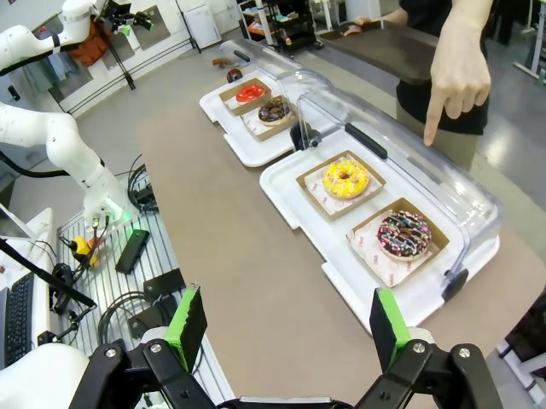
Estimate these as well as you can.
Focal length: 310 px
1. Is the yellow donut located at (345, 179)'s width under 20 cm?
yep
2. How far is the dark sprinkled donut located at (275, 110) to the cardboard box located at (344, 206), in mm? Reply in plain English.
The estimated distance from the cardboard box located at (344, 206) to the dark sprinkled donut located at (275, 110) is 377 mm.
